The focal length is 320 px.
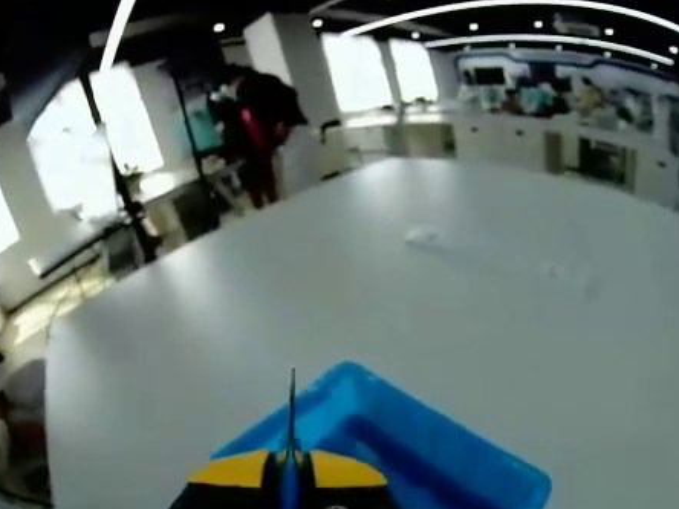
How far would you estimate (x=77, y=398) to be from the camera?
0.902 ft

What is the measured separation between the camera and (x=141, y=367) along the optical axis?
324 mm

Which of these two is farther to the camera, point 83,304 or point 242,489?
point 83,304

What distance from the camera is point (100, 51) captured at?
8.412ft

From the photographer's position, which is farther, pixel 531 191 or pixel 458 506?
pixel 531 191

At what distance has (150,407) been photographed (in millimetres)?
265

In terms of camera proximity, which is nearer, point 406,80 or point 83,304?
point 83,304

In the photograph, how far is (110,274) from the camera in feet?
5.89

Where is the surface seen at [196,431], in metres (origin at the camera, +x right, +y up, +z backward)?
(-0.124, -0.158, -0.237)

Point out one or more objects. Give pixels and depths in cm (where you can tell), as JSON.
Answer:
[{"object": "container", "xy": [435, 474], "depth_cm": 17.6}, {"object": "tweezers", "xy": [292, 421]}]

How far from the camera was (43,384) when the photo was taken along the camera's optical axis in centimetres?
53.5

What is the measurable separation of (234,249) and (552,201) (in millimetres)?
697

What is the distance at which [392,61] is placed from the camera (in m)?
4.93

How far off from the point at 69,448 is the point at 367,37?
5.84 m

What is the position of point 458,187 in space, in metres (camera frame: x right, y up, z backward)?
(0.293, 0.168, -0.751)

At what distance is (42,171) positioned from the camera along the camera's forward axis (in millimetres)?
2491

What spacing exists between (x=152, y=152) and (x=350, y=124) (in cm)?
240.4

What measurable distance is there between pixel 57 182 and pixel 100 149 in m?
3.42
